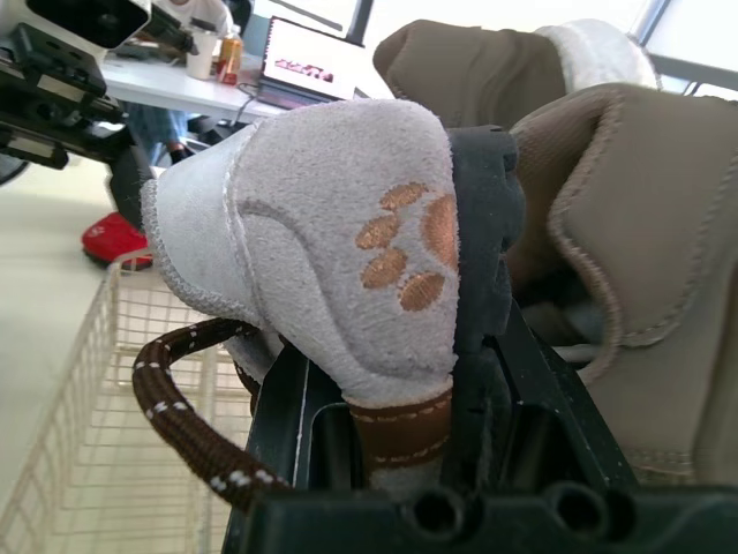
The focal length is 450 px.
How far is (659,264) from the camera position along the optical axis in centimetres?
7.9

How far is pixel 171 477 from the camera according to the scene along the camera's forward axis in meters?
0.293

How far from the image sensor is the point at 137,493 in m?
0.278

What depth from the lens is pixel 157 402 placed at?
61 mm

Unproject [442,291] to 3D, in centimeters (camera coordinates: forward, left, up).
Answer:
(5.9, -1.0, -0.2)

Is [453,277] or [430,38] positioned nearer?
[453,277]

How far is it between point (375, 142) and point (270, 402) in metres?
0.039

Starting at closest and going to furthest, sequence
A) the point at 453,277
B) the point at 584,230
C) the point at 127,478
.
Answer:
the point at 453,277
the point at 584,230
the point at 127,478

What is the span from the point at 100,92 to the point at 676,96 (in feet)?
0.739

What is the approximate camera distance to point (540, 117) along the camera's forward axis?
0.098m

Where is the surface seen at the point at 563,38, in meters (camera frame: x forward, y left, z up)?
(0.180, -0.080, 0.094)

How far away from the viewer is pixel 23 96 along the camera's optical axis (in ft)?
0.626

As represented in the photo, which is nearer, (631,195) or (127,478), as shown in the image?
(631,195)

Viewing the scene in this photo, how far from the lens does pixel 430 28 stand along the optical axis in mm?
184

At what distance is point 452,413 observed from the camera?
0.065 m

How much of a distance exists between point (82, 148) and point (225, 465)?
0.210m

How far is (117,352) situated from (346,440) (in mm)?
358

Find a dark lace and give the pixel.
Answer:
(174, 428)
